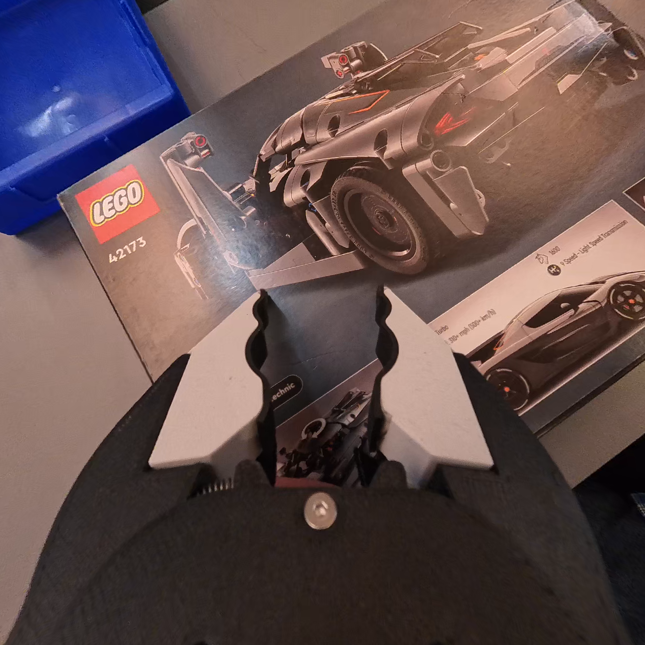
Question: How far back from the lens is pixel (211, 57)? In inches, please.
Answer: That's 10.6 inches.

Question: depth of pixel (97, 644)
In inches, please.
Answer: Approximately 1.4 inches.

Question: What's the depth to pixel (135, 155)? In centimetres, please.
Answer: 17.4 centimetres from the camera.

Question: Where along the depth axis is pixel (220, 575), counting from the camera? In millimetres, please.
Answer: About 42 millimetres from the camera.

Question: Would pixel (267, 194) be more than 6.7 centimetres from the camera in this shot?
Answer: Yes.

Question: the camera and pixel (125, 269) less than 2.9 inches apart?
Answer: No.

